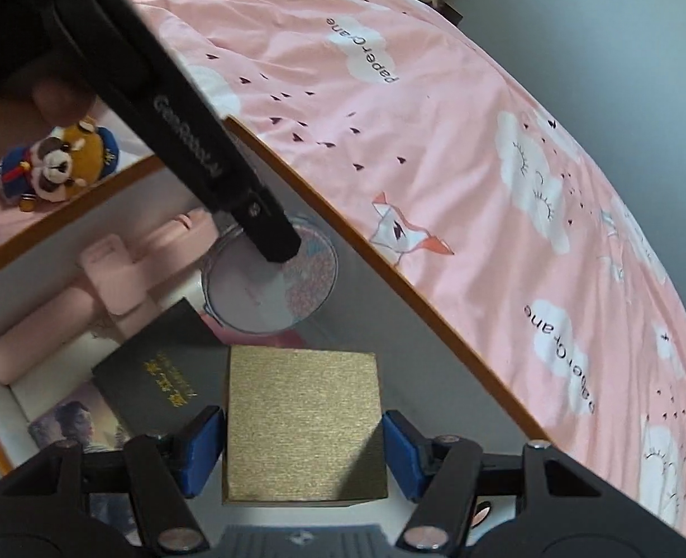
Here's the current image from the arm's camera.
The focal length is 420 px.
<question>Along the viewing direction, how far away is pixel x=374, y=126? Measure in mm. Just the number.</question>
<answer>487</answer>
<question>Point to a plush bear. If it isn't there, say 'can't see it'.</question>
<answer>x=51, y=165</answer>
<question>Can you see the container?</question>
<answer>yes</answer>
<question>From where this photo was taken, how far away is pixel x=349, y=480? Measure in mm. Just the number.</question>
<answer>120</answer>
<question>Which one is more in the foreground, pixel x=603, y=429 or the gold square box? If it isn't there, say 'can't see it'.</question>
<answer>gold square box</answer>
